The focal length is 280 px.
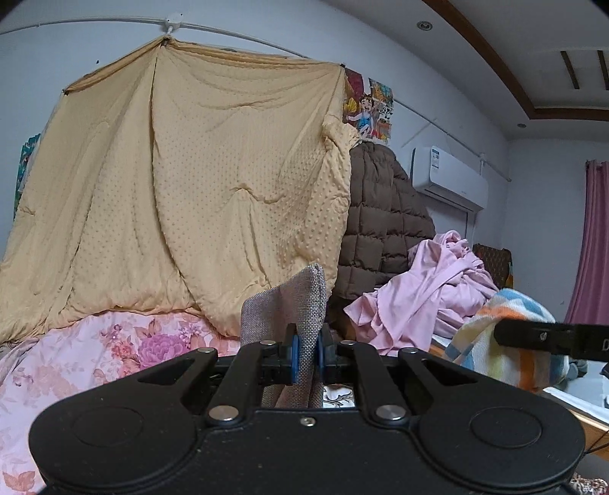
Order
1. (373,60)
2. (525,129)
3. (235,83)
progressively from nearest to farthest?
(235,83) < (373,60) < (525,129)

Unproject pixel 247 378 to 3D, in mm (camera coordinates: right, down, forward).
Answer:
(-18, 33, 76)

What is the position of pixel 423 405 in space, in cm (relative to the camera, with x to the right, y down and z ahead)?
(3.2, 4.0, 6.8)

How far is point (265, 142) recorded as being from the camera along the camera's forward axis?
1040 mm

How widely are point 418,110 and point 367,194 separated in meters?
1.25

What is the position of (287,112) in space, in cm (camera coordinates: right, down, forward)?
(-8.8, -64.4, 110.5)

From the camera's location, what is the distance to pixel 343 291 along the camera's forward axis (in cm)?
83.1

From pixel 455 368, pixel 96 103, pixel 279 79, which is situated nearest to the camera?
pixel 455 368

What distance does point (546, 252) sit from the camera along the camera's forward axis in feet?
6.71

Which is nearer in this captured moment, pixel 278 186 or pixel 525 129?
pixel 278 186

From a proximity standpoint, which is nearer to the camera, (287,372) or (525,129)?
(287,372)

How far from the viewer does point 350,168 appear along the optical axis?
2.799 feet

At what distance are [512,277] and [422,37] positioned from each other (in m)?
2.34

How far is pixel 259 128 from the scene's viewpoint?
1.04m

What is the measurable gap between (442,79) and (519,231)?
1.69m

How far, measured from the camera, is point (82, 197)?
69.2cm

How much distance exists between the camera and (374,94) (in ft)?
4.58

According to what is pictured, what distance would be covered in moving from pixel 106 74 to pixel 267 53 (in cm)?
75.8

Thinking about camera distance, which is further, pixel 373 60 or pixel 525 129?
pixel 525 129

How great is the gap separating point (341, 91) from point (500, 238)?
7.457ft

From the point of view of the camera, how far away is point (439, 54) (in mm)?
1474

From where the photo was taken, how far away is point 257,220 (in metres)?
0.97

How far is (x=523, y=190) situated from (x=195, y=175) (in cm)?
299.6
